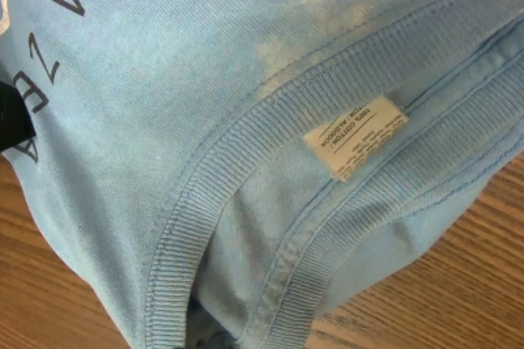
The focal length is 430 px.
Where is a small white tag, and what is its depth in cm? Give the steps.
Pixel: (345, 140)
Endpoints: (321, 160), (392, 104)
Apparent size = sqrt((392 - 321)^2 + (160 - 104)^2) = 90 px
Actual size ≈ 2.7 cm
Depth = focal length * actual size / apparent size = 430 * 2.7 / 90 = 12.9 cm
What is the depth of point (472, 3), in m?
0.117
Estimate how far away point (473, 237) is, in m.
0.174
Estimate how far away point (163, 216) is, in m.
0.153
